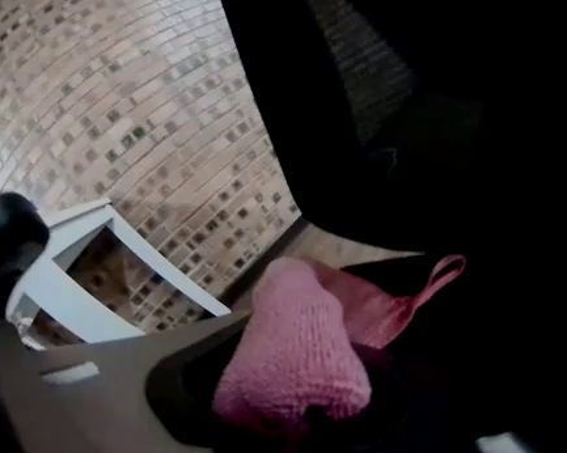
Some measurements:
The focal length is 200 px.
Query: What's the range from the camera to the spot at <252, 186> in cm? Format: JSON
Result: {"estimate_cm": 91.9}
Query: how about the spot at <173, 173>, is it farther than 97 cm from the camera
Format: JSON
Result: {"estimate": false}
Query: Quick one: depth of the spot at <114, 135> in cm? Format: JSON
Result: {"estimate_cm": 57.6}
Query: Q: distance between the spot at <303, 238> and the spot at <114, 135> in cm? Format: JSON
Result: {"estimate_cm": 98.3}
